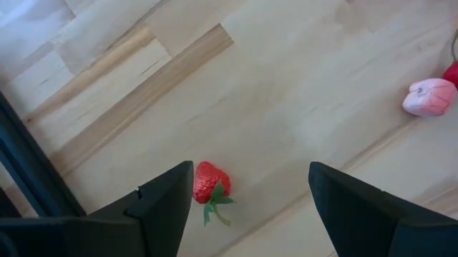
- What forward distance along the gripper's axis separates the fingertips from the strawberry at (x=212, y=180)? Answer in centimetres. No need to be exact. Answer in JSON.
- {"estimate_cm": 6}
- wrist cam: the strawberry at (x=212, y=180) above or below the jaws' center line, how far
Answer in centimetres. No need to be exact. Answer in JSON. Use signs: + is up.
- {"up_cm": -4}
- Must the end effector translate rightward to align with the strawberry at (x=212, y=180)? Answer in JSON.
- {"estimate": false}
